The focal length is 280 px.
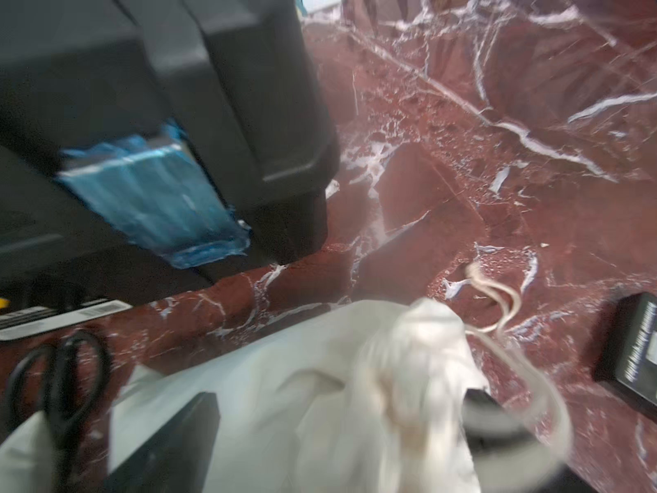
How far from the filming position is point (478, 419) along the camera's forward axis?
8.3cm

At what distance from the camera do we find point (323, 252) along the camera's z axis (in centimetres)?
23.6

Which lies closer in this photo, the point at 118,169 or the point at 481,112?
the point at 118,169

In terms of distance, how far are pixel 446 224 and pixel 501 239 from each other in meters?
0.046

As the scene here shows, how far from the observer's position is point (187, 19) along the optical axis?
0.082m

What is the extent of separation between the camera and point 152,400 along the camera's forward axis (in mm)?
150

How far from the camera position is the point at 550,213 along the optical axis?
0.762 ft

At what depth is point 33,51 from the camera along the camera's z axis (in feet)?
0.267

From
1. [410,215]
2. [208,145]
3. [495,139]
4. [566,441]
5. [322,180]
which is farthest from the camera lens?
[495,139]

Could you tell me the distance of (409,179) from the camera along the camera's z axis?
0.852 ft

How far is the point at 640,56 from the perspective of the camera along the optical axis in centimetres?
30.4

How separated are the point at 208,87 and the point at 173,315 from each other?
0.186 meters

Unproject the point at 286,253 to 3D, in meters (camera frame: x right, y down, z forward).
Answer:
(-0.031, 0.005, 0.210)

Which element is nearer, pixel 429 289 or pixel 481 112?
pixel 429 289

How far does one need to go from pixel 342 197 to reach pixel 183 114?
174mm

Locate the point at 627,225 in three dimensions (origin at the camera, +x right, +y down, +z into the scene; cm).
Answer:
(25.2, -1.7, 22.1)

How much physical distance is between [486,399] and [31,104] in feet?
0.541

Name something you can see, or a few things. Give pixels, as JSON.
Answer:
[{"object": "pale drawstring cord", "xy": [505, 302]}]
